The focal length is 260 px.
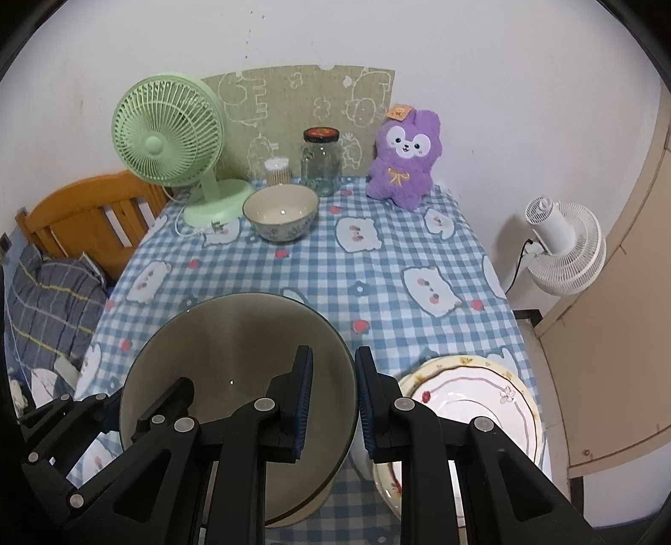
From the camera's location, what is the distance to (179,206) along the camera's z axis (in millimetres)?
536

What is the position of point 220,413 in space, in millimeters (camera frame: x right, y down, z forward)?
(-75, 91, 141)

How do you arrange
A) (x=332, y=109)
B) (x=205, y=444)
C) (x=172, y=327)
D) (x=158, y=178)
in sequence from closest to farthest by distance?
(x=205, y=444) → (x=172, y=327) → (x=158, y=178) → (x=332, y=109)

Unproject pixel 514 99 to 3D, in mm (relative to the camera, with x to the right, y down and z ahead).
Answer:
(435, -431, 419)

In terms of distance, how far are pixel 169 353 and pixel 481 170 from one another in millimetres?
742

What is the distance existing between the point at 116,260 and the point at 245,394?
95.9cm

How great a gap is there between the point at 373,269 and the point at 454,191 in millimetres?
412

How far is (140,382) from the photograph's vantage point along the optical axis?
0.108 meters

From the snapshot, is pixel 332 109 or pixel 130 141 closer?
pixel 130 141

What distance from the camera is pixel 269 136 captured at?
52.4cm

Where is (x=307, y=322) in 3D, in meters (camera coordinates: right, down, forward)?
(-0.015, 0.027, 0.138)

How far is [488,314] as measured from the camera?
0.355 meters

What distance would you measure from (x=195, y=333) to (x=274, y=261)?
0.918 ft

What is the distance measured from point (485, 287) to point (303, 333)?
371mm

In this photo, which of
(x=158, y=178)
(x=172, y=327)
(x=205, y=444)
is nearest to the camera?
(x=205, y=444)

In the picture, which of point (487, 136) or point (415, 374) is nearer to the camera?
point (415, 374)

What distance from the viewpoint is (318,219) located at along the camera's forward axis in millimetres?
495

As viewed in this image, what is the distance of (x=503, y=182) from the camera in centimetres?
60.2

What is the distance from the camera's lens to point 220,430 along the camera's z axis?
6.5cm

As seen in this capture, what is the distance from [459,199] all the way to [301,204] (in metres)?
0.464

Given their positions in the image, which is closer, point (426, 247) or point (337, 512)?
point (337, 512)

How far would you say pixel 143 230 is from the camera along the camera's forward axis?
0.649 m

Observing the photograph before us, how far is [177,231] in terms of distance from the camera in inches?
18.33
